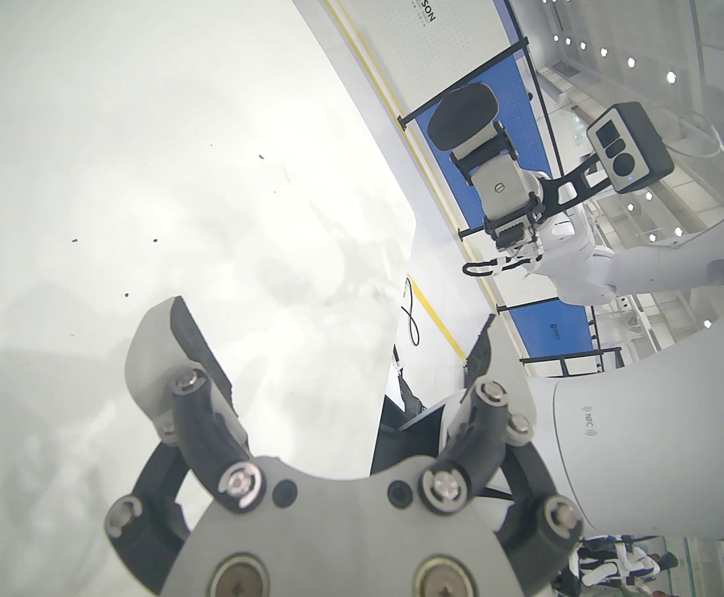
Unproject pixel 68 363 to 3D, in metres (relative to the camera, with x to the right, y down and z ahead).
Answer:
(-0.163, 0.035, 0.148)

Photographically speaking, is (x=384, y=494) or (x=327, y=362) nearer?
(x=384, y=494)

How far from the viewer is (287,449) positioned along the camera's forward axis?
253mm

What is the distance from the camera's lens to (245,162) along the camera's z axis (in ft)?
0.953

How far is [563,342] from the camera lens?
357.4cm

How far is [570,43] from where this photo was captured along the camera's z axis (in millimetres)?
4338

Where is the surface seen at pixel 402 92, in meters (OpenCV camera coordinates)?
(0.530, -1.986, 2.464)

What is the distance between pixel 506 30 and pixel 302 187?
2.825m

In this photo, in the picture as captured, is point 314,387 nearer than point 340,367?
Yes

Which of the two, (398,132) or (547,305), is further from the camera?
(547,305)

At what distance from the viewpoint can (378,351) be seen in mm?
424

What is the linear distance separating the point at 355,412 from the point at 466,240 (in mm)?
3679

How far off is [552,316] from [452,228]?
5.872 feet

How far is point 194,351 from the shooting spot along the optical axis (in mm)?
85

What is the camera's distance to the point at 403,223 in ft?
2.051

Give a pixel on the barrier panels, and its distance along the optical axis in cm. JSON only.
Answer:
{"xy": [558, 330], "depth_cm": 352.7}

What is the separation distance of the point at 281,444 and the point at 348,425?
104 millimetres

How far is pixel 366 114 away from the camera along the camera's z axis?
7.328 feet
